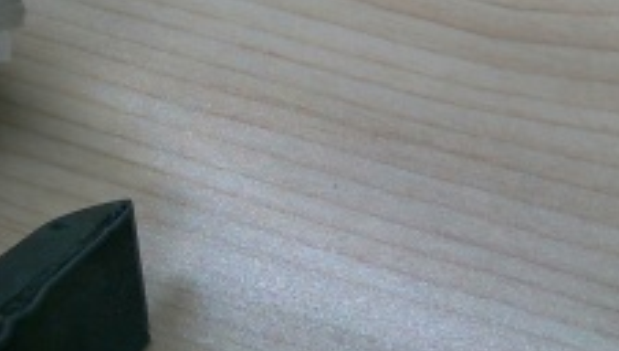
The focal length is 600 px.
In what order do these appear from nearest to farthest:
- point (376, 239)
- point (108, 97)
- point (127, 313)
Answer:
point (127, 313), point (376, 239), point (108, 97)

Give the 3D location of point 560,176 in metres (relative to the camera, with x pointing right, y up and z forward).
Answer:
(0.045, 0.000, 0.103)

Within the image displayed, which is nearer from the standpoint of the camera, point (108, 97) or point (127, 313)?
point (127, 313)

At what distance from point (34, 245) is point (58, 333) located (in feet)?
0.039

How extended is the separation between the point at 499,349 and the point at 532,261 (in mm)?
16

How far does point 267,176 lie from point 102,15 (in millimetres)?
55

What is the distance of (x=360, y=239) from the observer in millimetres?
103

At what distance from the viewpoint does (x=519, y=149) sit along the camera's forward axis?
0.351ft

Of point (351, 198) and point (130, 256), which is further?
point (351, 198)

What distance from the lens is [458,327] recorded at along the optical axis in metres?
0.094

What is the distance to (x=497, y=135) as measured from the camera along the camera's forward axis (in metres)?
0.109

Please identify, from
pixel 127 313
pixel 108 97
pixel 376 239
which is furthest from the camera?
pixel 108 97

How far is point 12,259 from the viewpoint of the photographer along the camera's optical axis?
7.1 cm

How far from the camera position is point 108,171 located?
0.376 feet

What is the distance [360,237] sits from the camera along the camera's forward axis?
103 mm

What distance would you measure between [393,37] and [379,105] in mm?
17

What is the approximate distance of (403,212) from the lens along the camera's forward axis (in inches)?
4.09

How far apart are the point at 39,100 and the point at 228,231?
49mm

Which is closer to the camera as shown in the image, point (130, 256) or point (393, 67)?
point (130, 256)

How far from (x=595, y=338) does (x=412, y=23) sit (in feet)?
0.232

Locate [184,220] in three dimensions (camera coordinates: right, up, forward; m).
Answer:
(-0.021, -0.008, 0.108)

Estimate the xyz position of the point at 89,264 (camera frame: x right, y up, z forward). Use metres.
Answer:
(-0.026, -0.011, 0.073)

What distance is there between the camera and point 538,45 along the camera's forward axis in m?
0.117
